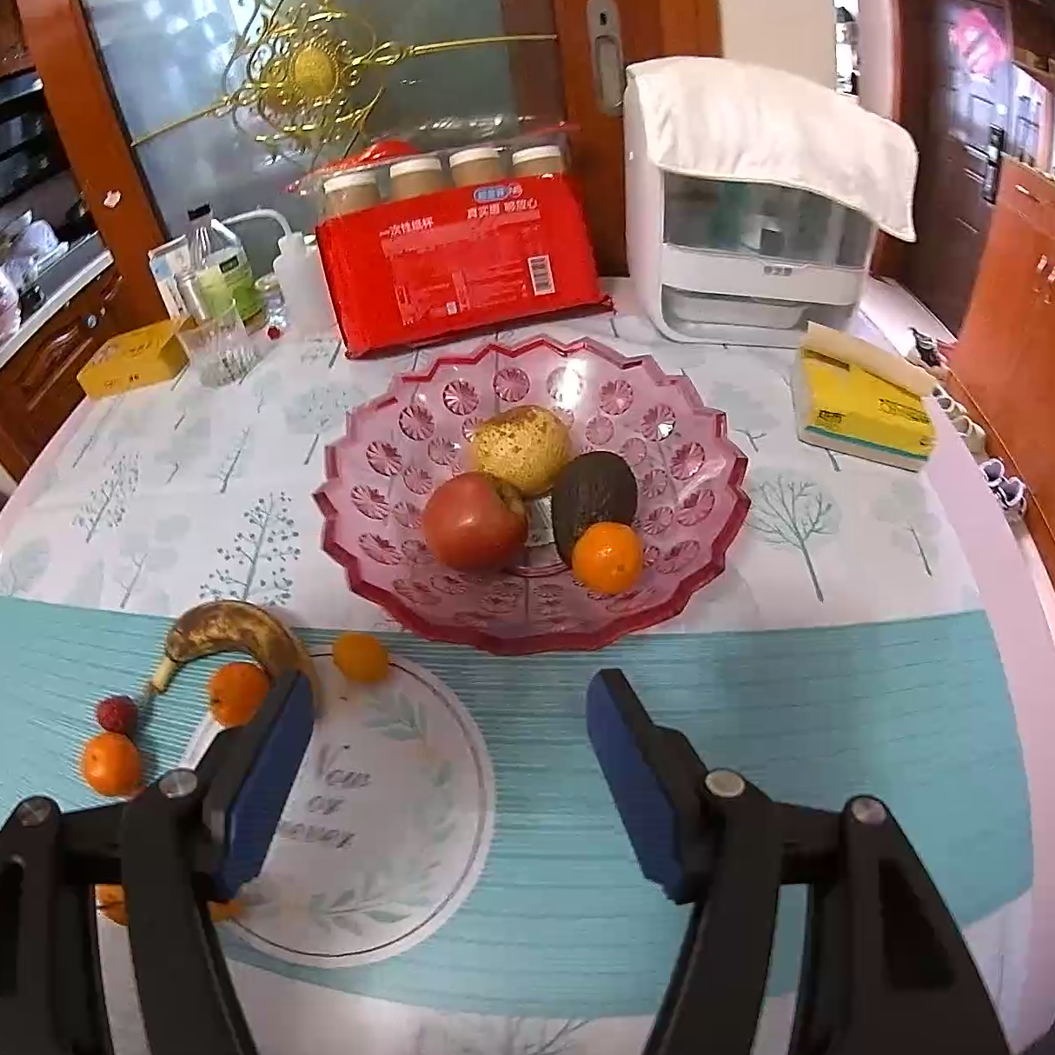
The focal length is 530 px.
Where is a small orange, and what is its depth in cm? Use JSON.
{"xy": [609, 549], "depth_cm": 28.2}
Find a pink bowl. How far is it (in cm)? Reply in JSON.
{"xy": [406, 440], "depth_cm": 39.7}
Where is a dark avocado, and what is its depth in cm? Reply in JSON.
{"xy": [594, 487], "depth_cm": 32.1}
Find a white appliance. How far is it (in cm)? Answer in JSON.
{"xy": [749, 243], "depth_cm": 38.7}
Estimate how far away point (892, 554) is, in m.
0.304
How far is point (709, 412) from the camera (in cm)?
32.9
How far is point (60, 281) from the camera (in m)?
1.219
